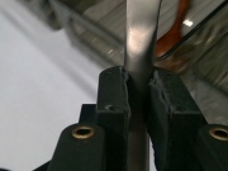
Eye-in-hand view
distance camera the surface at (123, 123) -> approximately 2.9 inches
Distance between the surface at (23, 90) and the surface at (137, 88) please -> approximately 9.0 inches
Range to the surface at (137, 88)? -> approximately 3.8 inches
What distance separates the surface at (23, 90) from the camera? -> approximately 11.8 inches
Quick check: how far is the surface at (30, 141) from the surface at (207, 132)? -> approximately 8.6 inches
